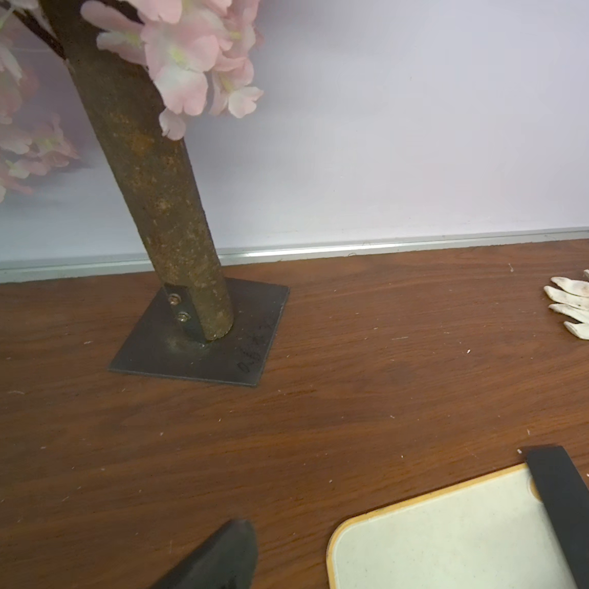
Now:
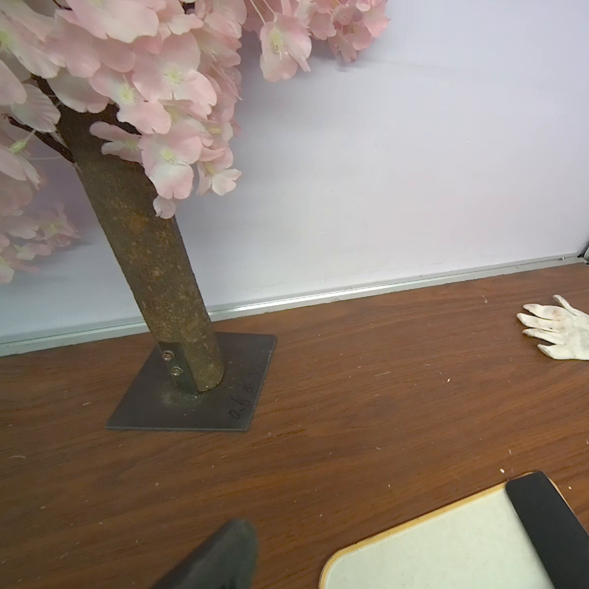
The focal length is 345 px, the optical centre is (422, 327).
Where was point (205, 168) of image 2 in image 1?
[221, 82]
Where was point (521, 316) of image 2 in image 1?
[548, 289]
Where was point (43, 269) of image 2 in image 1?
[39, 191]
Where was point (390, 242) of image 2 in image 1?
[415, 197]
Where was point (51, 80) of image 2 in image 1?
out of view
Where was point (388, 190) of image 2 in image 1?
[419, 136]
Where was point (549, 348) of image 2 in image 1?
[576, 327]
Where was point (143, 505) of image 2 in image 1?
[146, 454]
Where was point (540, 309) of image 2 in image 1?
[569, 283]
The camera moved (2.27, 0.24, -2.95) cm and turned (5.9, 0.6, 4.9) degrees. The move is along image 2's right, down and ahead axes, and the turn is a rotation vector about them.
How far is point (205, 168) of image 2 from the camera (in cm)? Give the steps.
Match in image 1: (221, 82)
Lens distortion: small, but non-square pixels can throw off triangulation
Depth ≈ 24.0 cm
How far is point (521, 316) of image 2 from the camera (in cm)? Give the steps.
Match in image 1: (548, 289)
Lens distortion: small
With the camera's turn undone = (548, 289) rotated by (-5.9, -0.6, -4.9) degrees = (541, 314)
Parallax in x = 541 - 521 = 20 px
Pixels from centre = 541 - 422 = 119 px
Depth = (focal length × move right - pixels from centre × move ahead) / parallax = (345 × 2.27 - 119 × (-2.95)) / 20 = (783.15 - (-351.05)) / 20 = 1134.2 / 20 = 56.7 cm
